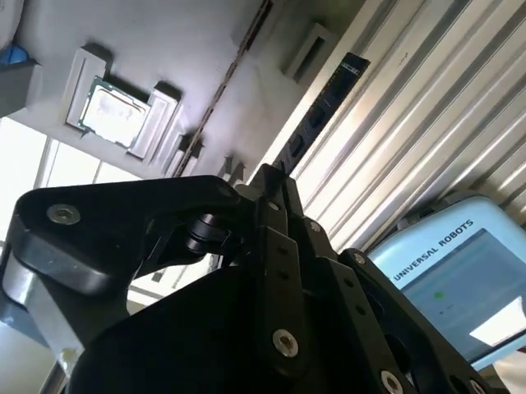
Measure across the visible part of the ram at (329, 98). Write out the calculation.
Real size ≈ 5.9 cm
Edge pixels: (279, 168), (359, 57)
Size in pixels = √((359 − 279)² + (168 − 57)²) = 137 px
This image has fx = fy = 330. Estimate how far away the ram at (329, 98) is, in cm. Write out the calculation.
Depth = focal length × real size ÷ size in pixels = 330 × 5.9 ÷ 137 = 14.2 cm
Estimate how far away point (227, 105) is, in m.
0.220
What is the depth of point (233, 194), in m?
0.113
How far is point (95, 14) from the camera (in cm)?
19.0
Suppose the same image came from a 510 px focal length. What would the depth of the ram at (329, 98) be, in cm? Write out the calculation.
Depth = focal length × real size ÷ size in pixels = 510 × 5.9 ÷ 137 = 22.0 cm
